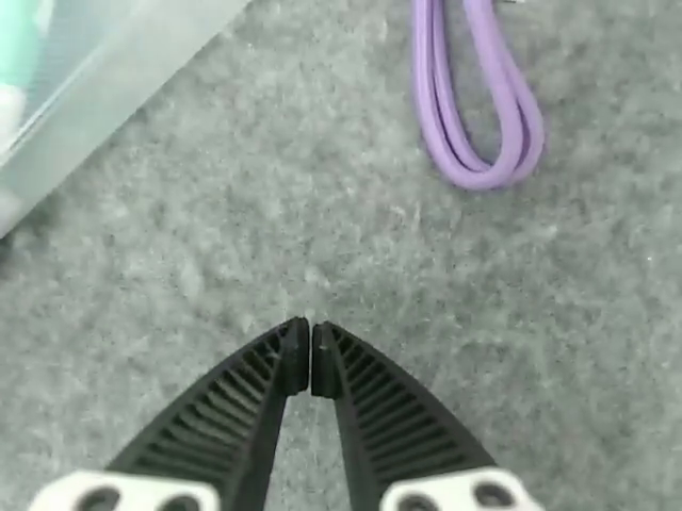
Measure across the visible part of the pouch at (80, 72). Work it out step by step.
Physical size ≈ 3.6 cm
Endpoints: (45, 36), (125, 119)
Size in the image = √((125 − 45)² + (119 − 36)²) = 115 px
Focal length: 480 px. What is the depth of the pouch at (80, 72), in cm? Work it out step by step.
Depth = focal length × physical size / size in the image = 480 × 3.6 / 115 = 15.0 cm
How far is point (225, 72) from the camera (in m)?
0.14
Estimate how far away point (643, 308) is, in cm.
13.2
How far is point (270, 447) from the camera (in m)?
0.10
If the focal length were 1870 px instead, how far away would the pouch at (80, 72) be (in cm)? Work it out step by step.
Depth = focal length × physical size / size in the image = 1870 × 3.6 / 115 = 58.5 cm
